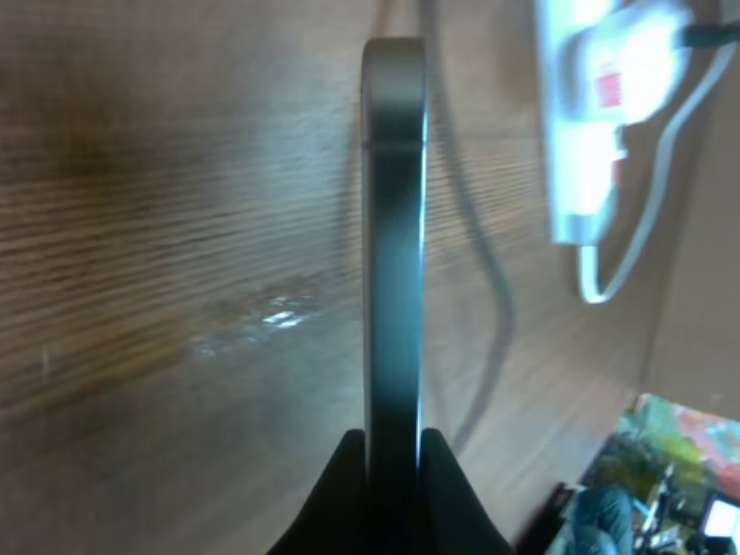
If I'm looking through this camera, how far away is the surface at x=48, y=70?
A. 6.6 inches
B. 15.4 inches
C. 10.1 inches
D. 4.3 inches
D. 4.3 inches
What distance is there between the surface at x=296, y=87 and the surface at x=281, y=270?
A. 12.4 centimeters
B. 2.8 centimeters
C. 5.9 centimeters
C. 5.9 centimeters
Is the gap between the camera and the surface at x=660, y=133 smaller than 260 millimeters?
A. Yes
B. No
B. No
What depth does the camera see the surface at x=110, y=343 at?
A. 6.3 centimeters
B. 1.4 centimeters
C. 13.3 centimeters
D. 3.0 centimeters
C. 13.3 centimeters
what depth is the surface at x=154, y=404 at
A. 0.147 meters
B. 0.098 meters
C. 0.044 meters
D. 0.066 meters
A. 0.147 meters
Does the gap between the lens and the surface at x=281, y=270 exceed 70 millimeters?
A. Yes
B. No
A. Yes
